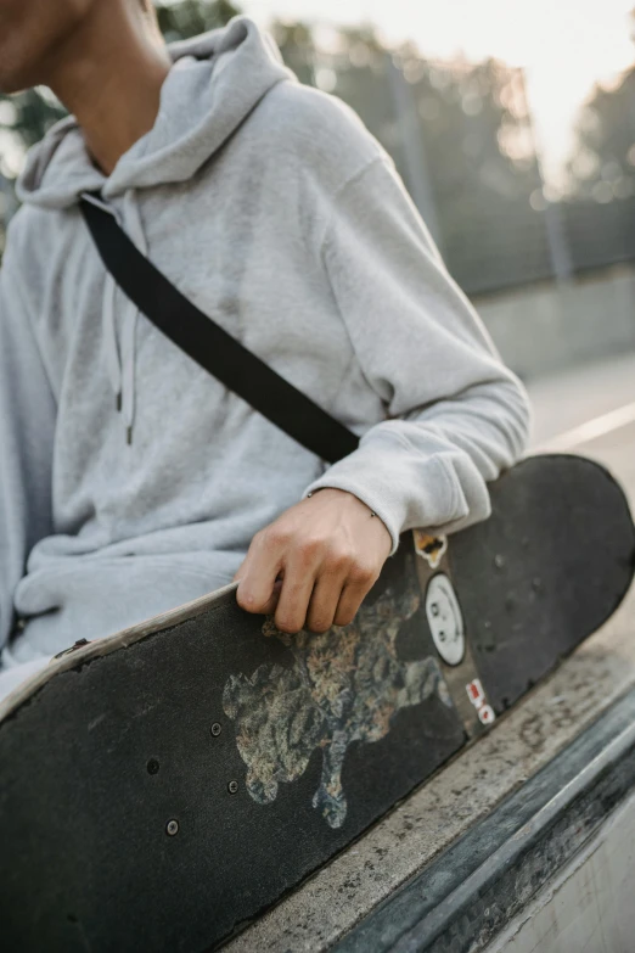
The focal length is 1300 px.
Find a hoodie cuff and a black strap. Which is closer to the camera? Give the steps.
Hoodie cuff: pixel (392, 486), depth ≈ 97.1 cm
Black strap: pixel (214, 342), depth ≈ 111.8 cm
Compare the depths: 97.1 < 111.8
Closer to the camera: hoodie cuff
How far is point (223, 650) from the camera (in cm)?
92.3
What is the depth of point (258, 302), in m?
1.124
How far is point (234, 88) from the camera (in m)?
1.120
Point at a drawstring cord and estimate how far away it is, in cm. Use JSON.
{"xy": [130, 318], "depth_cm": 115.7}
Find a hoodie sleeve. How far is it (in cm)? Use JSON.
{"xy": [415, 366], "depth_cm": 109.6}
